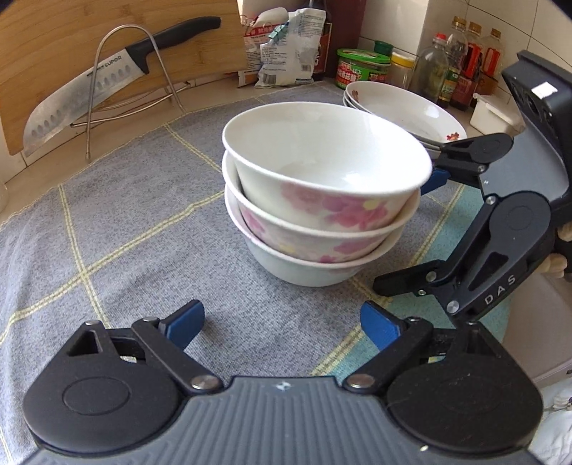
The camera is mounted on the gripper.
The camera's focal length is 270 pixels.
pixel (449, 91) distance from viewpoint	18.0 inches
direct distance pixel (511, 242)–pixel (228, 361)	6.6 inches
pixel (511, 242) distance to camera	3.9 inches
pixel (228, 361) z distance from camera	5.5 inches
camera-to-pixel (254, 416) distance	1.8 inches
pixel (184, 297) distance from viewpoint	6.4 inches
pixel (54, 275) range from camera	6.1 inches
